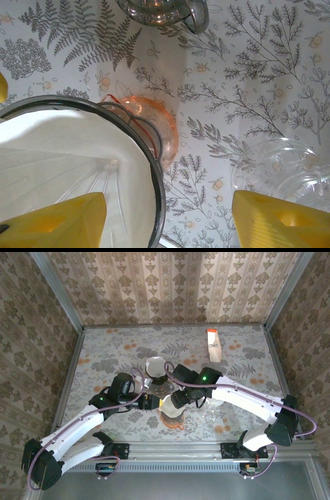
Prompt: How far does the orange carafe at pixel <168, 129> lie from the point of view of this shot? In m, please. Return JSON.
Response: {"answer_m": 0.254}

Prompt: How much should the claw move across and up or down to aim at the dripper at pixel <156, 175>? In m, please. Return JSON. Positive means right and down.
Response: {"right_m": -0.006, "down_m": -0.012}

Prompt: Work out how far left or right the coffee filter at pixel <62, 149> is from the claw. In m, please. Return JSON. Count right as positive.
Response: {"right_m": -0.066}

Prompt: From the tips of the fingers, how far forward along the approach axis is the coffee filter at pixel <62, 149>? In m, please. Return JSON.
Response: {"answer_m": 0.037}

